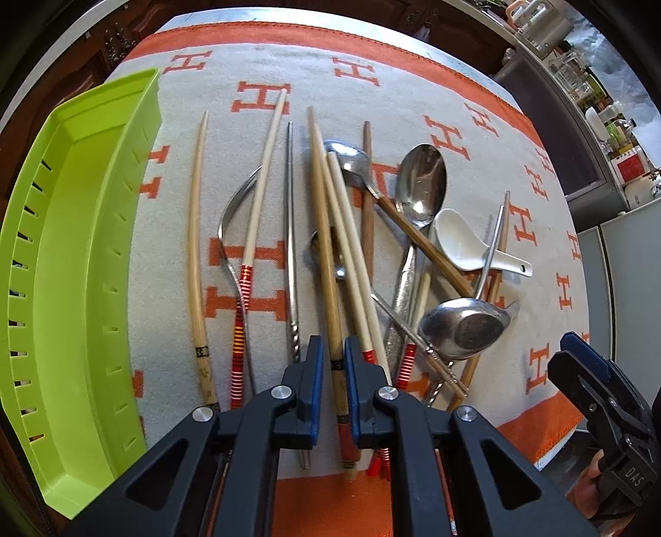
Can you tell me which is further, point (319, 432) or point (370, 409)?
point (319, 432)

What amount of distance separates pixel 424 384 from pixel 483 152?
245 mm

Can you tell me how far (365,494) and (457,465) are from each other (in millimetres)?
115

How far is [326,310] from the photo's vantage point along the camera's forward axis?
0.440 ft

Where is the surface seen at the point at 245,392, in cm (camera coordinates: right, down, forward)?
(-4.5, 6.0, 12.2)

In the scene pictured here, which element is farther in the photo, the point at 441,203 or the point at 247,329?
the point at 441,203

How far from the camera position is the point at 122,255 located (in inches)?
4.26

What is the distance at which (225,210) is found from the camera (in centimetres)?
13.8

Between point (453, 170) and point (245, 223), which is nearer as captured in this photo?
point (245, 223)

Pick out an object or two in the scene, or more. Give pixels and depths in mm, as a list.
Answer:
- tan bamboo chopstick [326,264]: 137 mm

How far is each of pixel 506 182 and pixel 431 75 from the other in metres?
0.17

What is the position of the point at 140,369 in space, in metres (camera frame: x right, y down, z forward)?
(-0.108, 0.051, 0.109)

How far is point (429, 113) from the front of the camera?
0.21m

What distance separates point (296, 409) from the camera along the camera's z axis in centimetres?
7.6

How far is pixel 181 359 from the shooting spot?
0.12 m

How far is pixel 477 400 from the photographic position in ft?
0.51

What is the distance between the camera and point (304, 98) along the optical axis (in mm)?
170

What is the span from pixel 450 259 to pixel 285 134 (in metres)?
0.14
